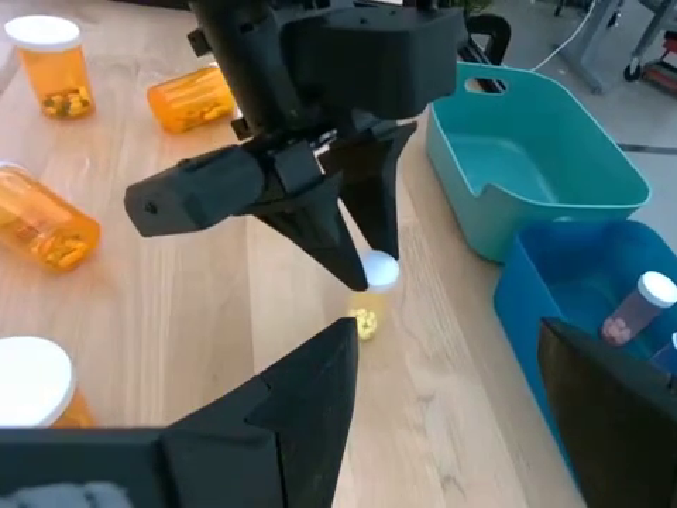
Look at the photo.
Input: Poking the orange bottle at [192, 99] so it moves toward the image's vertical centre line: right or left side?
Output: left
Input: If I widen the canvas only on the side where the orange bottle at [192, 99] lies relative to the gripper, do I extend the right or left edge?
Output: left
